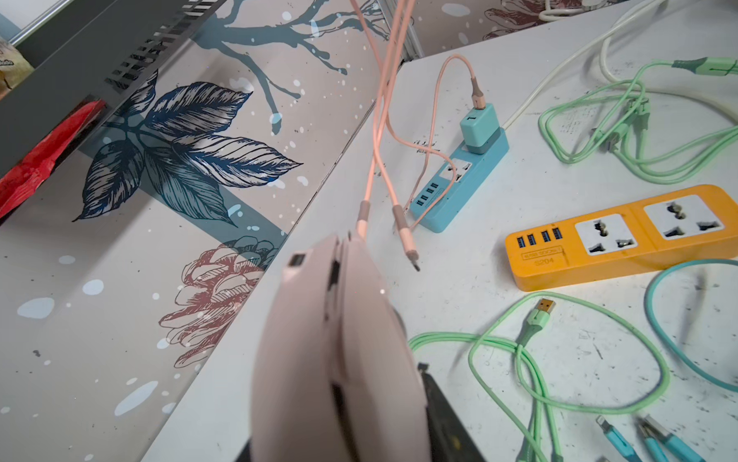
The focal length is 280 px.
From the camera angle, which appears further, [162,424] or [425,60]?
[425,60]

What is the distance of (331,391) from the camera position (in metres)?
0.064

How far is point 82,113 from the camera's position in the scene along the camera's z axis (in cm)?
26.5

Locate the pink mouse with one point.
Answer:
(332, 350)

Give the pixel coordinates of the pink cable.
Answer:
[378,112]

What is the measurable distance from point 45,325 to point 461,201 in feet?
1.996

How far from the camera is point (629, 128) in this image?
0.322 meters

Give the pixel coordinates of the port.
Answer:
[295,258]

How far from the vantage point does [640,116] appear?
0.314 m

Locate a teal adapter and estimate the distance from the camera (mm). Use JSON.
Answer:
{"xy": [478, 129], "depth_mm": 350}

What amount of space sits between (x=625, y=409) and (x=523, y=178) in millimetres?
237

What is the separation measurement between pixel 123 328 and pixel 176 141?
0.304 m

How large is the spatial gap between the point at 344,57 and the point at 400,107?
0.597ft

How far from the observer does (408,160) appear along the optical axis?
503 millimetres

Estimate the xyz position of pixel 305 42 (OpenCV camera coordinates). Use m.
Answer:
(-0.135, -0.374, 0.581)

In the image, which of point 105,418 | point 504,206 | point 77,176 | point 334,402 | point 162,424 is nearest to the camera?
point 334,402

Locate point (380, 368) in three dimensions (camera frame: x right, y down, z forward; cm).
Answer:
(0.3, 3.3, 7.2)

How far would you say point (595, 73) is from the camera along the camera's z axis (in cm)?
39.2

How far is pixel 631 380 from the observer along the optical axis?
0.221 m

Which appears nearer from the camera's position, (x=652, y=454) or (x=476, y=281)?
(x=652, y=454)

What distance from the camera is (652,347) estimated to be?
22.3cm
